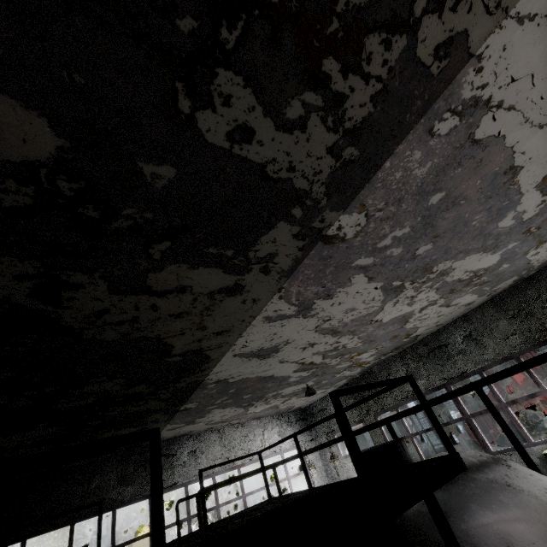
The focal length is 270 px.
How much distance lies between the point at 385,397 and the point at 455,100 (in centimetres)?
1287

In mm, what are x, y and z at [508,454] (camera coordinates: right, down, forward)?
(7735, 5938, 8984)

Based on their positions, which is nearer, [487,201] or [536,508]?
[536,508]

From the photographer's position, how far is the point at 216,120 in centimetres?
242

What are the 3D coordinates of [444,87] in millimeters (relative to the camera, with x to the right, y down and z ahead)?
(1759, -1908, 2807)

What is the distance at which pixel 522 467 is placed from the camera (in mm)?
3961

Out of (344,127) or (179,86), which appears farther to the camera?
(344,127)

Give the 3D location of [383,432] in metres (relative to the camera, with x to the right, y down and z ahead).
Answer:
(5.13, 7.44, 12.77)

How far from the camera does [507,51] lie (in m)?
2.70

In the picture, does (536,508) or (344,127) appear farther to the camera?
(536,508)

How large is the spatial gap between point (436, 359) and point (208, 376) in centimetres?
915

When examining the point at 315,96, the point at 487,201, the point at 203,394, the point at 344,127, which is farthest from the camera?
the point at 203,394

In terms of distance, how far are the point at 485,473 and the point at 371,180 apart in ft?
14.2

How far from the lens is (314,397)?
50.2 feet

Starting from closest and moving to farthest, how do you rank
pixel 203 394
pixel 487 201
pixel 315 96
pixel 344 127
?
pixel 315 96 → pixel 344 127 → pixel 487 201 → pixel 203 394

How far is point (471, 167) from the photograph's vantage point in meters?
3.90

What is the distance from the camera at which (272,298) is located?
17.0 ft

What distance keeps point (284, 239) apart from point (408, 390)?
1130 cm

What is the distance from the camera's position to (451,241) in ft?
18.0

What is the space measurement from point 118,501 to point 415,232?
47.0ft

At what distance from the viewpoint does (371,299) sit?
21.8 ft

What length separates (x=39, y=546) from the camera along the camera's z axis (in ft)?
42.5

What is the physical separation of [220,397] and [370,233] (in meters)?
7.91
